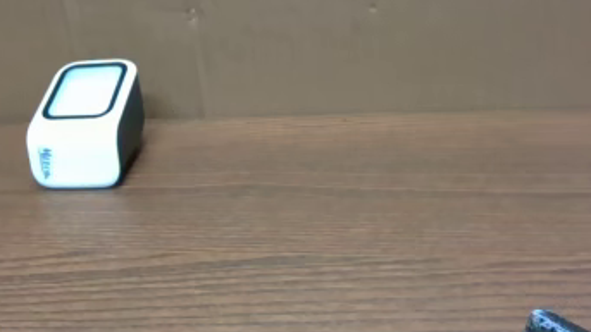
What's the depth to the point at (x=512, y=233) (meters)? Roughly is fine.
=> 0.43m
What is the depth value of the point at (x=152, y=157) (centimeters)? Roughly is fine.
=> 57cm
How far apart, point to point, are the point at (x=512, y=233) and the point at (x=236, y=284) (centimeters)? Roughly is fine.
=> 21cm
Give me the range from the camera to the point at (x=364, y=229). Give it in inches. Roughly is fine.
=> 17in
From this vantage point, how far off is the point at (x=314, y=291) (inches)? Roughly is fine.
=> 15in
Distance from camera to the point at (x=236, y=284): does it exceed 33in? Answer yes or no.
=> no
